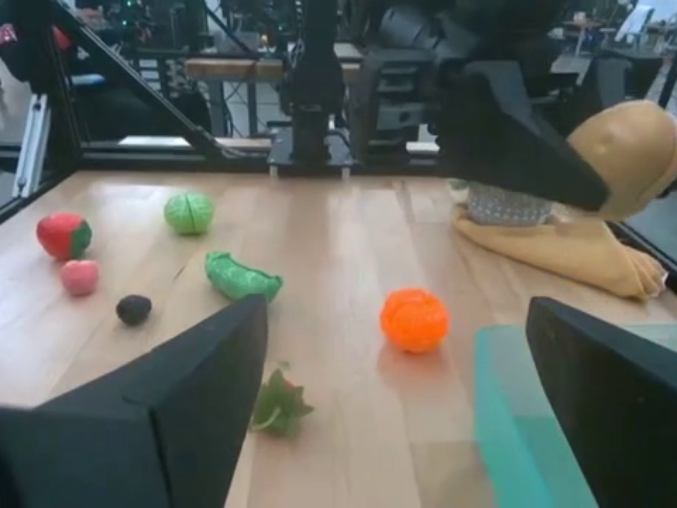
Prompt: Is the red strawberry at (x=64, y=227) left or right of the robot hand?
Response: Left.

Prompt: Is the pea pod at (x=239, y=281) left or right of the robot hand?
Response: Left.

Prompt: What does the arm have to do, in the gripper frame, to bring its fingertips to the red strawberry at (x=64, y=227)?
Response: Left by 11.4 inches, down by 3.1 inches, forward by 12.6 inches.

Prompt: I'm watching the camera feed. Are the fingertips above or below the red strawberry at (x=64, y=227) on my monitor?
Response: Below.

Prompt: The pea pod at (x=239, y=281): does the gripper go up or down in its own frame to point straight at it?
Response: Down.

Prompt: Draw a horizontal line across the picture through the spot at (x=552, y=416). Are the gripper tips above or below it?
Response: Above.

